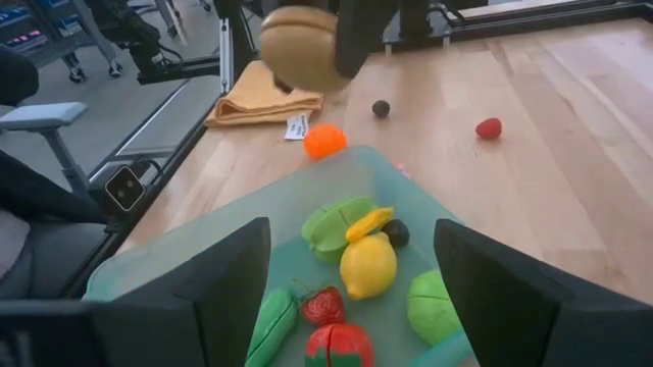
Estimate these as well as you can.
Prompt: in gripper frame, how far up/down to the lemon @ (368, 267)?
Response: Down by 9.1 cm.

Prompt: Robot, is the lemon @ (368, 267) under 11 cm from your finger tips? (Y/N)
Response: N.

